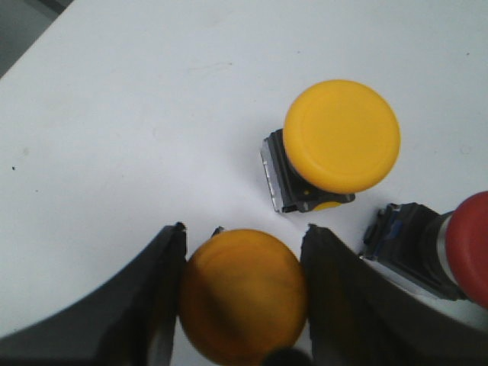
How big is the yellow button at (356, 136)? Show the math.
Real span ≈ 3.8 cm
Edge pixels: (284, 136), (399, 136)
Span in pixels = 399 - 284 = 115 px
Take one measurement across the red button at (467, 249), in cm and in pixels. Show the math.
Real span ≈ 2.9 cm
Edge pixels: (467, 199), (467, 294)
Span in pixels = 294 - 199 = 95 px
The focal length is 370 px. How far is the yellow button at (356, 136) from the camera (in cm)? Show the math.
Distance = focal length · real span / span in pixels = 370 · 3.8 / 115 = 12.2 cm
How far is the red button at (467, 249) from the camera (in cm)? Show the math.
Distance = focal length · real span / span in pixels = 370 · 2.9 / 95 = 11.3 cm
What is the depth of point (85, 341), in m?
0.061
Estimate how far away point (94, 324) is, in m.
0.067
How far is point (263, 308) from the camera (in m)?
0.105
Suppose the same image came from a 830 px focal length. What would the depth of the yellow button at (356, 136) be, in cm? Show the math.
Distance = focal length · real span / span in pixels = 830 · 3.8 / 115 = 27.4 cm
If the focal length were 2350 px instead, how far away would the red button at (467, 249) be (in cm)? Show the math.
Distance = focal length · real span / span in pixels = 2350 · 2.9 / 95 = 71.7 cm
